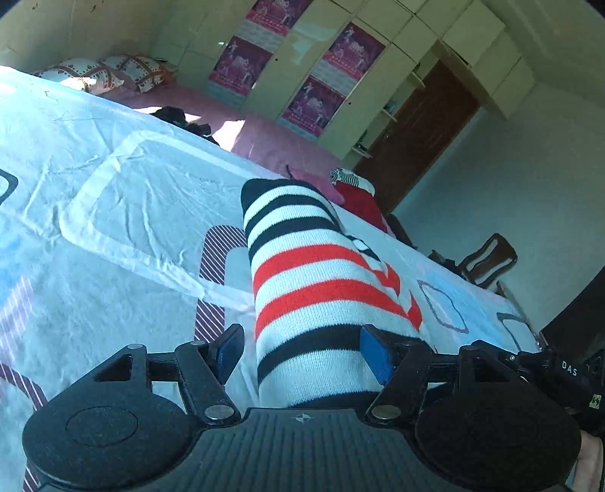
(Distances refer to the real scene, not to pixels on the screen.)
How much distance lies between the spot at pixel (449,75) and the spot at pixel (498,207), point to point? Tell me briefly. Around 1.57 m.
Please report the distance between the lens and the spot at pixel (70,343). Tell me briefly. 0.12 m, roughly.
Who is nearer to the camera, the spot at pixel (215,291) or the spot at pixel (173,91)? Tell me briefly. The spot at pixel (215,291) is closer to the camera.
Estimate the camera's range to the spot at pixel (368,95). Tell me briefly. Somewhere near 2.29 m.
depth of the spot at pixel (160,314)
Tell me briefly. Depth: 0.18 m.
What is the distance between the spot at pixel (70,343) and the spot at pixel (173,91), measured point to point? Tell me briefly. About 1.84 m apart.
Are the camera and the spot at pixel (498,207) more than 1 m apart? Yes or no? Yes
